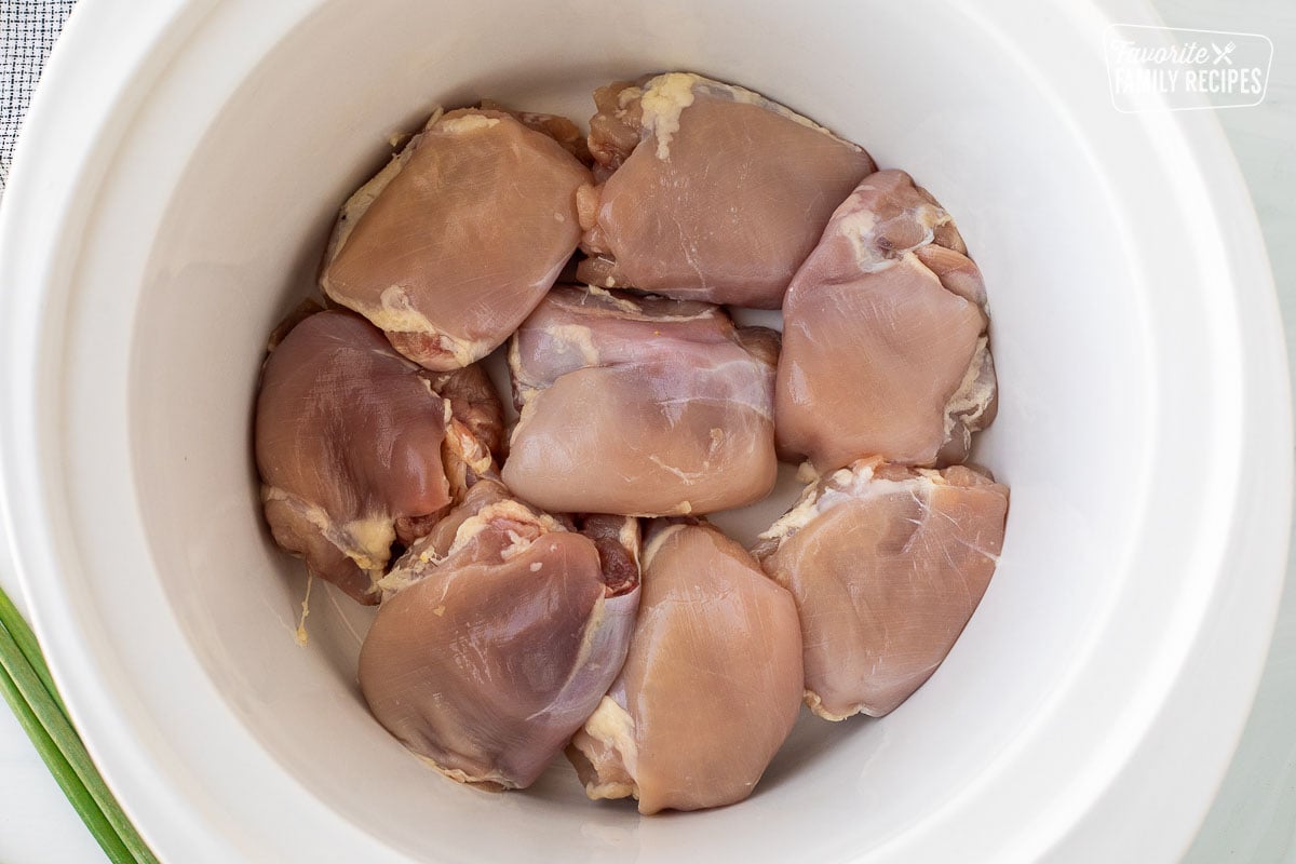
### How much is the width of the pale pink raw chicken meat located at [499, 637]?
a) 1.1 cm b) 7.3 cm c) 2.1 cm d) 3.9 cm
b) 7.3 cm

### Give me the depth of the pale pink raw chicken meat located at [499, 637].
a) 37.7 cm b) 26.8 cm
a) 37.7 cm

